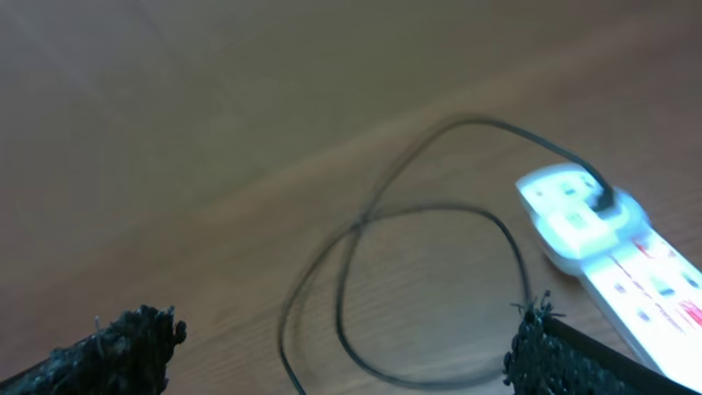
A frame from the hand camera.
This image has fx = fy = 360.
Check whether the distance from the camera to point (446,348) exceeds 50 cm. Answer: nope
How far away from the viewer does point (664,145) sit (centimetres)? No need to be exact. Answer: 34 cm or so.
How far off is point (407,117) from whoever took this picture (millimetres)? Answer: About 558 mm from the camera.
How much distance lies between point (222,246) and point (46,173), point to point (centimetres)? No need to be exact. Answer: Roughly 33 cm.
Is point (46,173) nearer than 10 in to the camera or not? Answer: nope
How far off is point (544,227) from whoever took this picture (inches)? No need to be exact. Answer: Approximately 11 in.
